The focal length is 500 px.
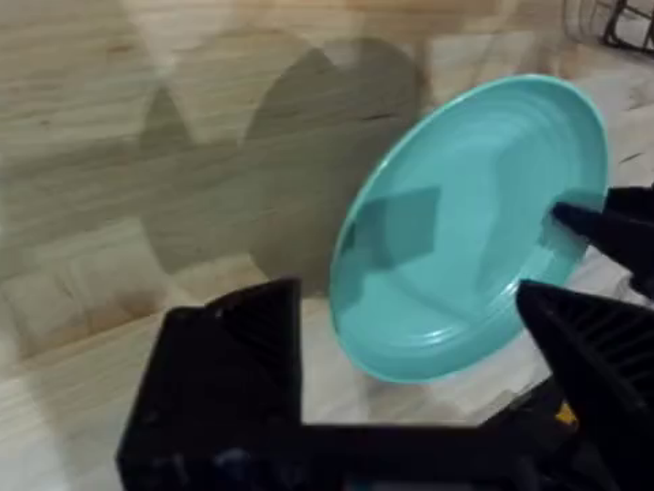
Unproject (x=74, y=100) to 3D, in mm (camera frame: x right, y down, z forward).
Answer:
(-121, -69, 231)

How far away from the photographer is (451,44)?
0.368 meters

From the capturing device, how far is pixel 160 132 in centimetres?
26.0

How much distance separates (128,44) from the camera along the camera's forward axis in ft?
0.779

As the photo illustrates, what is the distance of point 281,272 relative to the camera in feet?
1.116

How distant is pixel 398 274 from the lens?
0.926ft

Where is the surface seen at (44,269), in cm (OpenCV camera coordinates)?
(-14.4, 1.2, 24.6)

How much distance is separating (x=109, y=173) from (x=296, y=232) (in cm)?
12.8

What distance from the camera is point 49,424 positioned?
27.3 centimetres

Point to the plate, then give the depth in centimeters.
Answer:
(466,232), 29.2 centimeters

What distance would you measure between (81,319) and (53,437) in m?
0.074

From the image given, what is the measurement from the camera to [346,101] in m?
0.328

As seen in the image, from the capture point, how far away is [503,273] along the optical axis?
316 mm

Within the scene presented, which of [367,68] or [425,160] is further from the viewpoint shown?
[367,68]

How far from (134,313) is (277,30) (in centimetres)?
18.2

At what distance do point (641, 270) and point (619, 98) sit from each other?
1.145 ft

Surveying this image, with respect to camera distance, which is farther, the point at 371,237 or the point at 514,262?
the point at 514,262
